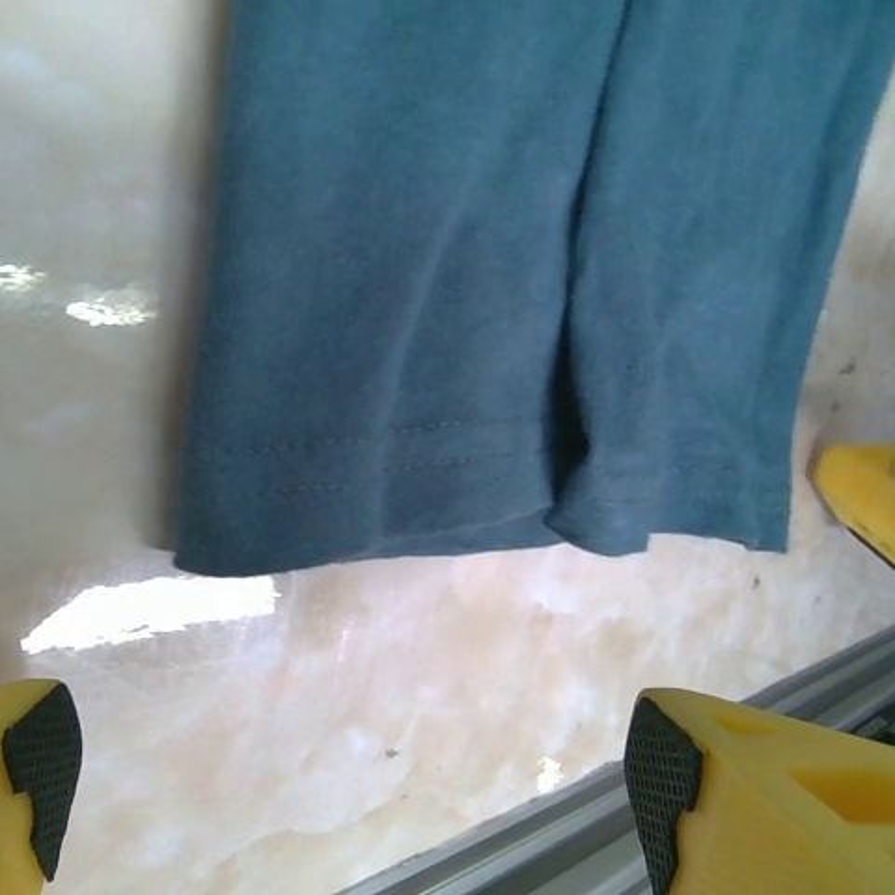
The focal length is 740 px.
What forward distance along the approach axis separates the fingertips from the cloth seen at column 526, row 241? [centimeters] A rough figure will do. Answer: 8 cm from the fingertips.
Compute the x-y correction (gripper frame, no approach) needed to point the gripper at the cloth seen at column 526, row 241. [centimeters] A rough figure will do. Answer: It's 3 cm right and 5 cm up.
